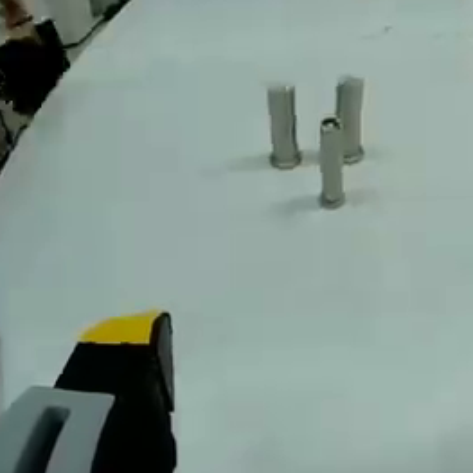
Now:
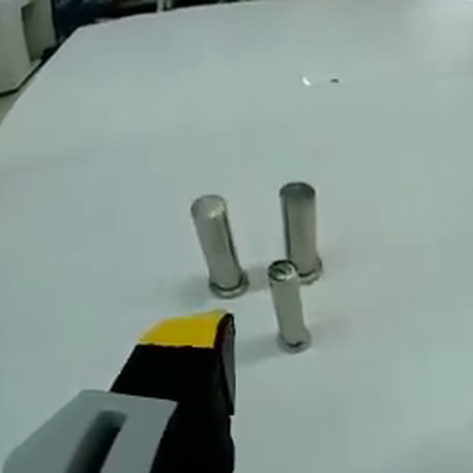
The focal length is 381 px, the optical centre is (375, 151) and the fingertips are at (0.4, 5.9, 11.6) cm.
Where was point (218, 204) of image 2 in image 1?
[287, 85]
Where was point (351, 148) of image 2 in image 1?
[398, 82]
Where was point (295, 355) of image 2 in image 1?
[331, 212]
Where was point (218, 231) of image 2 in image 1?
[286, 110]
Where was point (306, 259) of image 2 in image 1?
[351, 142]
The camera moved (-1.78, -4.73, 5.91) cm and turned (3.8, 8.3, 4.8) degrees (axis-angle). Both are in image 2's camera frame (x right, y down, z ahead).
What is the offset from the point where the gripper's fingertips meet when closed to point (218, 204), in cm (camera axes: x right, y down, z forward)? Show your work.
Same point in image 1: (287, 85)
Lens distortion: large, but it mostly cancels out here
Without the rotation = (287, 85) rotated by (-3.8, -8.3, -4.8) degrees = (223, 119)
Parallax in y = 119 − 204 = -85 px
Pixels from centre = 119 − 151 = -32 px
Depth = (focal length × move down − pixels from centre × move ahead) / parallax = (381 × (-4.73) − (-32) × 5.91) / (-85) = (-1802.13 − (-189.12)) / (-85) = -1613.01 / (-85) = 19.0 cm
Right of the camera ≈ -8.3 cm
Down from the camera ≈ 2.8 cm
Offset = (right, down, depth) − fingertips = (-8.3, 2.8, 19.0) − (0.4, 5.9, 11.6) = (-8.7, -3.1, 7.4) cm
Would the fingertips close on that exact spot? no
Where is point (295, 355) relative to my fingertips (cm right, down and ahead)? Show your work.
Same point in image 1: (331, 212)
Lens distortion: too large to triangulate
Depth by eye ≈ 18.0 cm
Right of the camera ≈ -4.3 cm
Down from the camera ≈ 10.9 cm
Offset = (right, down, depth) − fingertips = (-4.3, 10.9, 18.0) − (0.4, 5.9, 11.6) = (-4.7, 5.0, 6.4) cm
Would the fingertips close on that exact spot? no
